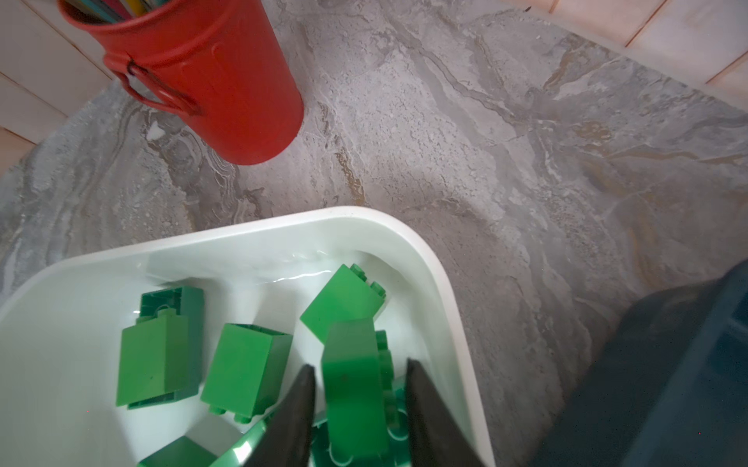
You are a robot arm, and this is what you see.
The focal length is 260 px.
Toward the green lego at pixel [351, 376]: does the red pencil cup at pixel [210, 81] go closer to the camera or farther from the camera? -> closer
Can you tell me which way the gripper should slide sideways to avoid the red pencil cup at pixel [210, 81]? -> right
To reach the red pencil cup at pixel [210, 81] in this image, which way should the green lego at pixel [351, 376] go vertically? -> up
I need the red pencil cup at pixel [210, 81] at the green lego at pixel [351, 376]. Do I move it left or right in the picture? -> right
